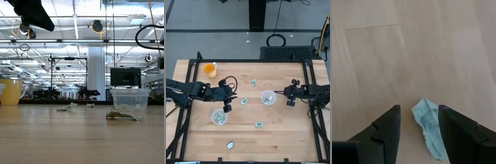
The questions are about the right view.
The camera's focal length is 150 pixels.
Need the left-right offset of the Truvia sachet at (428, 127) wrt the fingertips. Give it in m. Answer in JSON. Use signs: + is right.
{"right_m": 0.010}

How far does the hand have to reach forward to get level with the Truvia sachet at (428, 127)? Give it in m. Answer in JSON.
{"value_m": 0.015}

